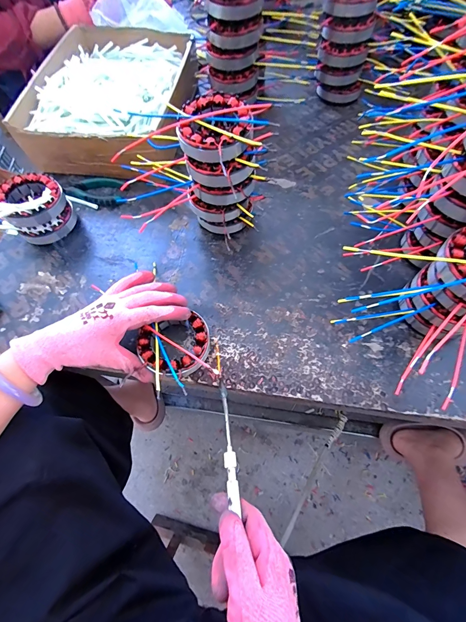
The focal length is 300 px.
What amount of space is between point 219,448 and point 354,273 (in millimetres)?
639

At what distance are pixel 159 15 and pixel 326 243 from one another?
0.524 metres

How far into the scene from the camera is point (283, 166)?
535 mm

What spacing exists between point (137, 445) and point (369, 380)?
729 mm

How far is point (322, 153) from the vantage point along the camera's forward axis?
54.5 centimetres

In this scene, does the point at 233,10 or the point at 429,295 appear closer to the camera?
the point at 429,295

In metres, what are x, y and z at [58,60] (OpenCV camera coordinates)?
(-0.313, -0.448, 0.537)

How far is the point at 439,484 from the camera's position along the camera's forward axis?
51.9 cm

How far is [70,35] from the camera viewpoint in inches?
21.67

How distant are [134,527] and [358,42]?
84.1 centimetres

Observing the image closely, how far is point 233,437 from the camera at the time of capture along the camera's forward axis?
0.844 metres

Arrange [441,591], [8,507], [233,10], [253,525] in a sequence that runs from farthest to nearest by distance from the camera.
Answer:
[233,10] → [441,591] → [8,507] → [253,525]

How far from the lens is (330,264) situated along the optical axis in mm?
438

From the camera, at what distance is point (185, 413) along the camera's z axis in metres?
0.888

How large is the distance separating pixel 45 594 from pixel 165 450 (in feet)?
1.844

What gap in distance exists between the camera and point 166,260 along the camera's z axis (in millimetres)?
450

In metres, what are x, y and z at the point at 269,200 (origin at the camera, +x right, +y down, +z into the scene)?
(0.060, -0.183, 0.496)

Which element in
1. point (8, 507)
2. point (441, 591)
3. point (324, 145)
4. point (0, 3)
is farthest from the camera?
point (0, 3)

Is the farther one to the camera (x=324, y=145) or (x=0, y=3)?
(x=0, y=3)

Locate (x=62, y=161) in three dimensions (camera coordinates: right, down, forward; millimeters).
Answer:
(-285, -250, 501)

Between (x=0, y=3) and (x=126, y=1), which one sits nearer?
(x=126, y=1)

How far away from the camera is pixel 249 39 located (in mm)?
460

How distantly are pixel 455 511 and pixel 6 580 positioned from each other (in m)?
0.595
